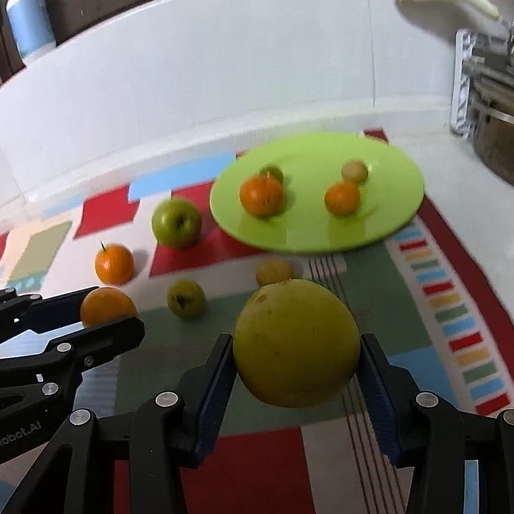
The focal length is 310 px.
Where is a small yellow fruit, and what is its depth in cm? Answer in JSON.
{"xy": [274, 272], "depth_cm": 22.2}
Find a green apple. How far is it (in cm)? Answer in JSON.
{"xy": [176, 223], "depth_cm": 26.0}
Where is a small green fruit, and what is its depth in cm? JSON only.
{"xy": [186, 297], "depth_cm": 21.1}
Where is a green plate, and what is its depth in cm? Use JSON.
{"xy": [387, 204], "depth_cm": 27.3}
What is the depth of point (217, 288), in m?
0.24
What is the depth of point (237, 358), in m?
0.10
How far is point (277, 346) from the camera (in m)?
0.09
